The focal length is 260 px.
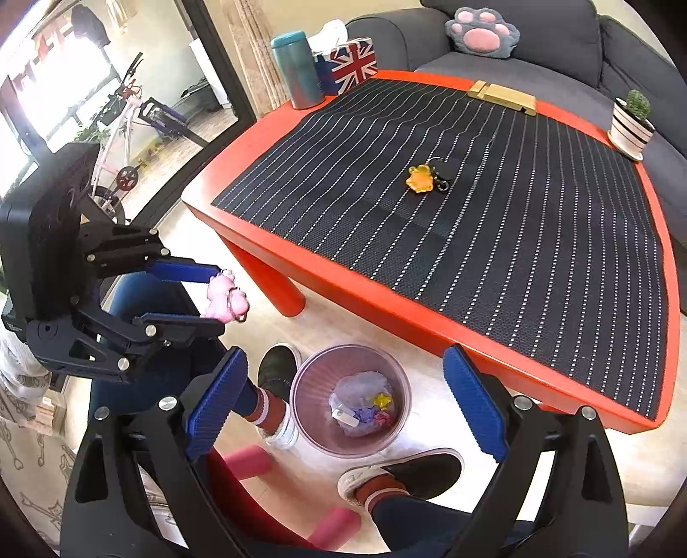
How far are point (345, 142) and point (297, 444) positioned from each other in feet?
2.162

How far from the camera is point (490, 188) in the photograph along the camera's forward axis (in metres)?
0.235

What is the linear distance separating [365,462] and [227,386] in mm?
589

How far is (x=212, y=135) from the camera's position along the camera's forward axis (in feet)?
5.438

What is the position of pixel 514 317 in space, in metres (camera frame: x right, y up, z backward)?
(0.129, -0.030, -0.168)

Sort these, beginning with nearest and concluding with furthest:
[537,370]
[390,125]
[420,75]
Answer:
[537,370], [390,125], [420,75]

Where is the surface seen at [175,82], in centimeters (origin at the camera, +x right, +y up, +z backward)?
(-174.2, 203.8, -174.3)

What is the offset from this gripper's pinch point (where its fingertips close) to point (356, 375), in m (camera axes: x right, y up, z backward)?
(0.030, -0.195, -0.469)

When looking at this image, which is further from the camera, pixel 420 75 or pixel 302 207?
pixel 420 75

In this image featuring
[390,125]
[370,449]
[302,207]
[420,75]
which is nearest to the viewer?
[302,207]

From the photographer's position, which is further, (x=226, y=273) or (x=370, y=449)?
(x=370, y=449)

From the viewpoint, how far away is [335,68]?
385 millimetres

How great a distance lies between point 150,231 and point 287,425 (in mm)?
534

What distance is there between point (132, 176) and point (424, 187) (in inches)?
66.90

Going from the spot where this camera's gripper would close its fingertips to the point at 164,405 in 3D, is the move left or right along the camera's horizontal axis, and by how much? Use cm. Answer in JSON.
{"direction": "left", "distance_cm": 6.0}

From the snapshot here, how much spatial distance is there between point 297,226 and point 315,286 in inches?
2.52

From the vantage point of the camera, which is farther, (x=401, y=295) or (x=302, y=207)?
(x=302, y=207)

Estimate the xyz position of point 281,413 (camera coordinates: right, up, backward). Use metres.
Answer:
(-0.140, -0.309, -0.535)

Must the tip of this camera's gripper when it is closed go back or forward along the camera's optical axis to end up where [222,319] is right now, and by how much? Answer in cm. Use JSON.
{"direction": "forward", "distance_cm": 2.7}

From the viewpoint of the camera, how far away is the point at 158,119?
1.113m

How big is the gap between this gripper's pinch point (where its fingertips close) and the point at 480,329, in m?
0.107

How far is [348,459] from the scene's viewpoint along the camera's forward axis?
525 mm

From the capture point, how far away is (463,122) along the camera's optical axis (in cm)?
30.6

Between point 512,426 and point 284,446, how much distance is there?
2.091 ft

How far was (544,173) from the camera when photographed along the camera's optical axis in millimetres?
229

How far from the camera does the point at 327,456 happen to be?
537 millimetres

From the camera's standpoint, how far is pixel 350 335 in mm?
689
